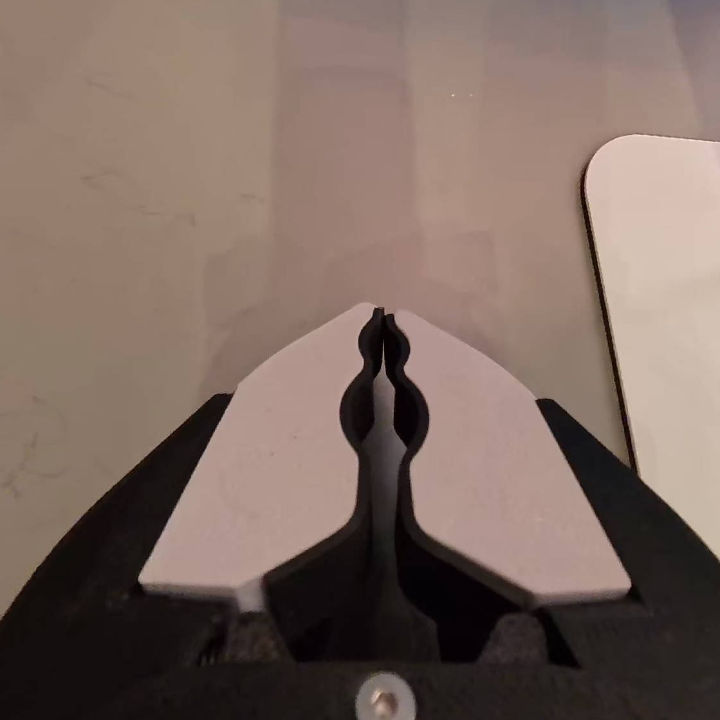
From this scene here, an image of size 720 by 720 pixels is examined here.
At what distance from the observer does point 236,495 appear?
7.8 centimetres

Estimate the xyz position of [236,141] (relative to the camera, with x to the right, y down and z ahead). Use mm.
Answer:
(-41, -72, 172)

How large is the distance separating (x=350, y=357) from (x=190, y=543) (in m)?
0.048

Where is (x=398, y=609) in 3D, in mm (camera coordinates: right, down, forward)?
(11, 67, 141)

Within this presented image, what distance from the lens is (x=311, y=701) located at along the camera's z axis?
52 millimetres

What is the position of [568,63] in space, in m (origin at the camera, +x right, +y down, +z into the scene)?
(0.086, -0.122, 0.205)

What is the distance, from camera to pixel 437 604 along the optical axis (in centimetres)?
7.5

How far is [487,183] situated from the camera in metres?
0.183

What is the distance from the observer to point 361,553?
7.4 centimetres

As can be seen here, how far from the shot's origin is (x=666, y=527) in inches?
2.80

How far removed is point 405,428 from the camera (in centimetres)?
10.9

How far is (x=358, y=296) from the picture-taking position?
164mm

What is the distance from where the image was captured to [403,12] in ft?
0.653

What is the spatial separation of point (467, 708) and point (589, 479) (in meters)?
0.040
